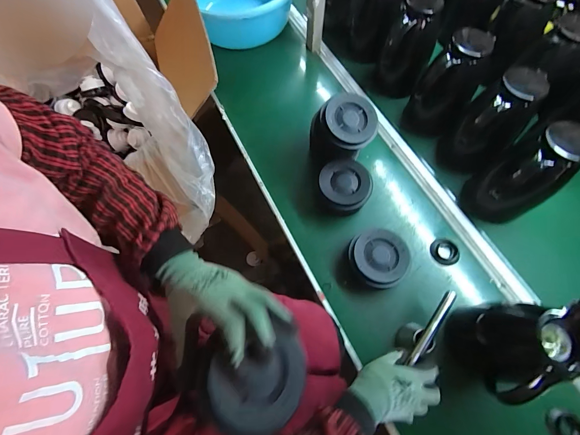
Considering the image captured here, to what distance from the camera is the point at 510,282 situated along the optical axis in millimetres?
578

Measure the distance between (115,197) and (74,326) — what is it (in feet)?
0.640

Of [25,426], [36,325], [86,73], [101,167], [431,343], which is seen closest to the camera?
[25,426]

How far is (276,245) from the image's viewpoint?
158.8cm

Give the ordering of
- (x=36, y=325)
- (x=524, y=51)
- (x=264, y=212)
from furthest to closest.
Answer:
(x=264, y=212) → (x=524, y=51) → (x=36, y=325)

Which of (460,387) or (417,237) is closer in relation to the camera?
(460,387)

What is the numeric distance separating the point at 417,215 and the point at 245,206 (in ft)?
3.681

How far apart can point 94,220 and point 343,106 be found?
1.650 ft

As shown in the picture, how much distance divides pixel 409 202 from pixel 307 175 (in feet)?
0.828

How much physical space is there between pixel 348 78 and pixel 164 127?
0.555m

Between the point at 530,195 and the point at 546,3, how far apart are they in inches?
15.70

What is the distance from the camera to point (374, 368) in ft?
1.424

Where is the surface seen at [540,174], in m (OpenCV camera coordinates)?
(0.419, -0.072, 0.486)

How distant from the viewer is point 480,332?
49.1 cm

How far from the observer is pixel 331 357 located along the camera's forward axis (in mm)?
516

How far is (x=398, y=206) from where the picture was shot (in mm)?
685

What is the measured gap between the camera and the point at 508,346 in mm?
427

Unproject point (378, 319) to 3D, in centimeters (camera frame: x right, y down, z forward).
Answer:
(18.0, 20.6, 58.6)

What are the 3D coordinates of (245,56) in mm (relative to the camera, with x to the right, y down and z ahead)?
(-146, -530, 954)

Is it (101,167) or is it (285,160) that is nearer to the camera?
(101,167)

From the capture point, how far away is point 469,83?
2.208ft

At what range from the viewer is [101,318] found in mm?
241

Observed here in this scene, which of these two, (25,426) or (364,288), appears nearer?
(25,426)
